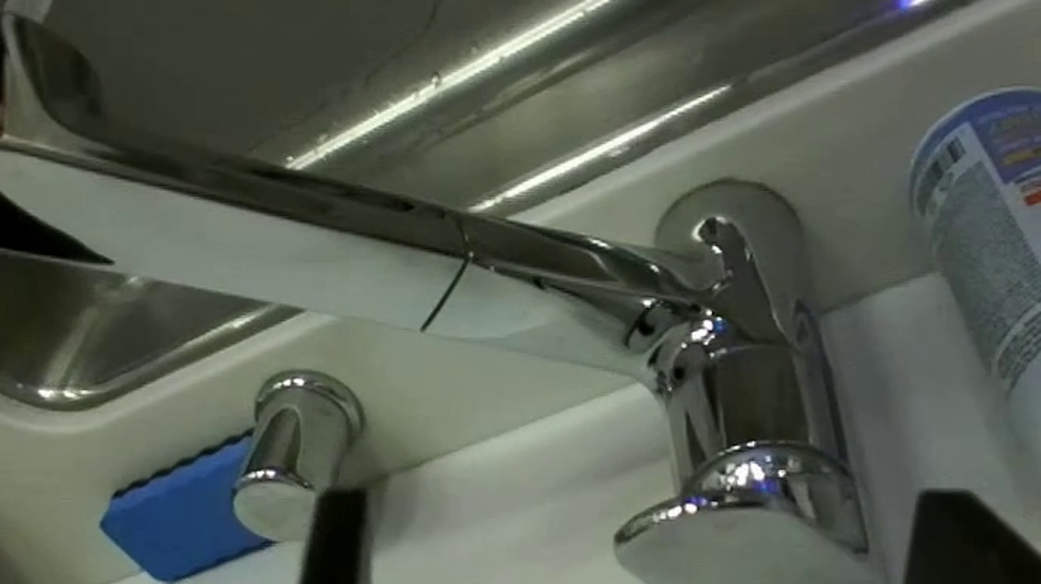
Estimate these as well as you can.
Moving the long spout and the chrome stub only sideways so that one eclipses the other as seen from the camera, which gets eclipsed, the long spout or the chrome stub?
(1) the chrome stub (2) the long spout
(1)
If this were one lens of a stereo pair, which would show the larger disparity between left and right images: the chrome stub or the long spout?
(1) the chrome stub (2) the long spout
(2)
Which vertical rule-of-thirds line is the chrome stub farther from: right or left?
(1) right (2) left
(1)
